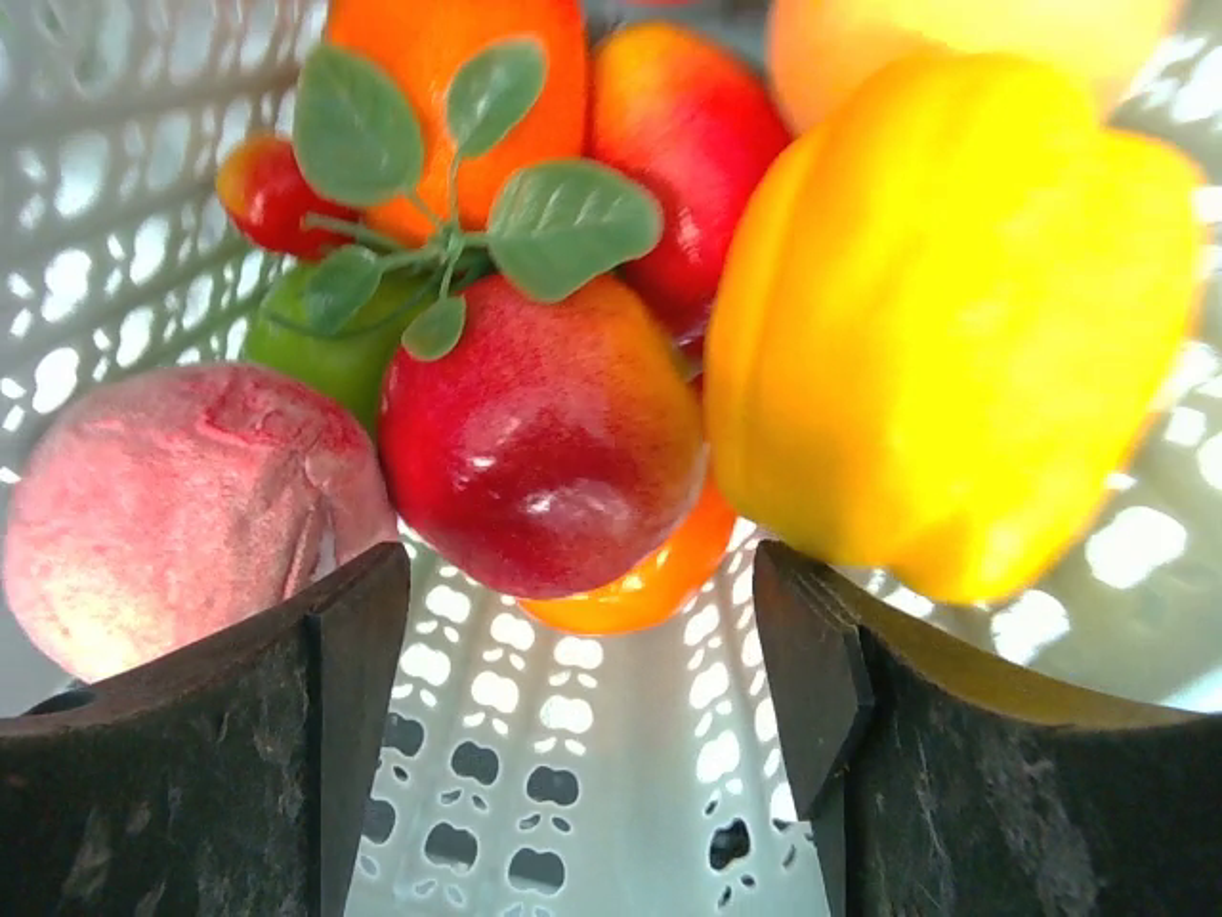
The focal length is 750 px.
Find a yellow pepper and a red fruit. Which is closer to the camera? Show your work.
Yellow pepper: at (1041, 306), depth ≈ 11.5 cm
Red fruit: at (545, 447), depth ≈ 14.5 cm
Depths: 11.5 < 14.5
Closer to the camera: yellow pepper
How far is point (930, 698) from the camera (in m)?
0.07
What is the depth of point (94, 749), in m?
0.06
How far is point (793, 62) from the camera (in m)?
0.15
